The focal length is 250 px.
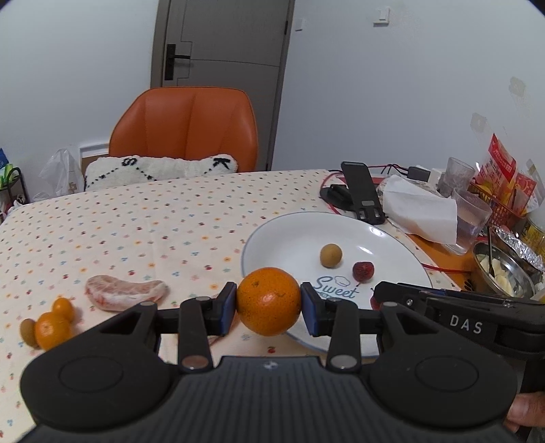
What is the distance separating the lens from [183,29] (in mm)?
1116

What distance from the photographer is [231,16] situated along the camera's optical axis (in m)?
1.176

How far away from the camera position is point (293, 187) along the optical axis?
0.474 meters

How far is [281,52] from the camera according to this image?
1453 millimetres

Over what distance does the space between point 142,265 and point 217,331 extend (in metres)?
0.202

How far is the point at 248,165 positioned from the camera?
67.8cm

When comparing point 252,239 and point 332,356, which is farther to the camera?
point 252,239

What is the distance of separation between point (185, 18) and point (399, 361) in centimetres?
174.3

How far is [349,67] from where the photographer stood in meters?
1.025

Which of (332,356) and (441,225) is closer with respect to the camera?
(332,356)

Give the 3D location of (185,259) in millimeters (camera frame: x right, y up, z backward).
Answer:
(-99, -37, -282)

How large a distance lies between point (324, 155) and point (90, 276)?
1.305m

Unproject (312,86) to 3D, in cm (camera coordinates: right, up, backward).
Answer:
(25.1, 83.2, -131.2)

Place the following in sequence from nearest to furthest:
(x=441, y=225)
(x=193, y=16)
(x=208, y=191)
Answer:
(x=441, y=225)
(x=208, y=191)
(x=193, y=16)

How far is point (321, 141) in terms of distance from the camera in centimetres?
135.2

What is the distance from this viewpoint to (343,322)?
0.084m

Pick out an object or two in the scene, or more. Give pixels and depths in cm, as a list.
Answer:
- bright orange [268, 295]: 13.2 cm
- worktop [136, 225]: 32.3 cm
- plate [279, 239]: 29.4 cm

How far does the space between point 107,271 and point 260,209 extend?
0.789ft
